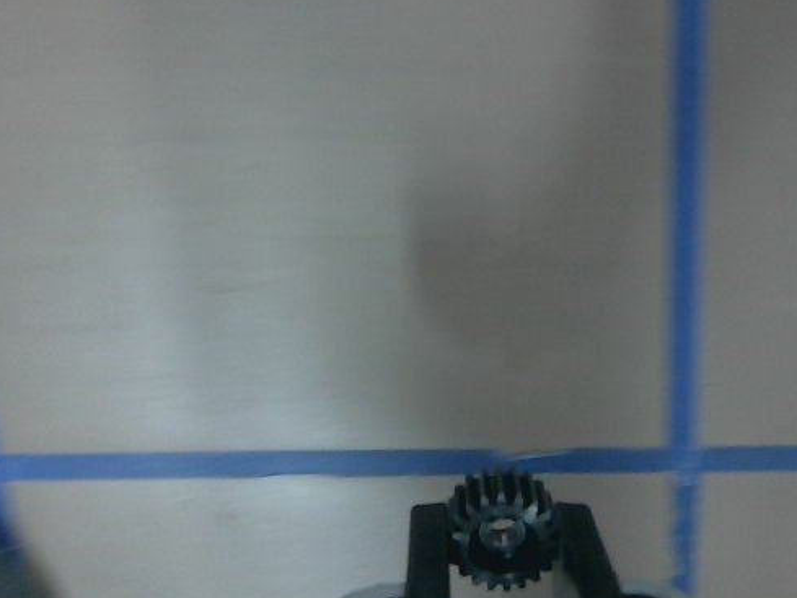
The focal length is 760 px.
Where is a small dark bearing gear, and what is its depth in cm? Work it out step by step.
Location: (504, 525)
Edge pixels: (452, 534), (555, 525)
Apparent size = sqrt((555 - 452)^2 + (534 - 525)^2) = 103 px
Actual size: about 2.0 cm
Depth = focal length * actual size / apparent size = 760 * 2.0 / 103 = 14.8 cm
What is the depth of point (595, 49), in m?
0.234
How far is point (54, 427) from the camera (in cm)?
26.5
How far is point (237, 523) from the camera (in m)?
0.272
